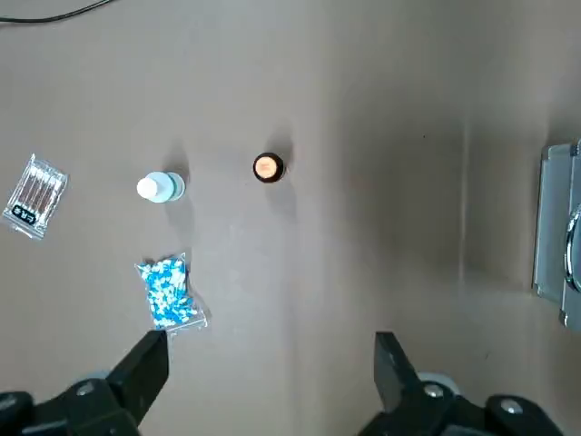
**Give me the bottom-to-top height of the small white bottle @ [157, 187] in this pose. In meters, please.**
0.096

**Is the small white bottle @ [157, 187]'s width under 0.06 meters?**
Yes

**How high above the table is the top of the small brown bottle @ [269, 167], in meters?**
0.094

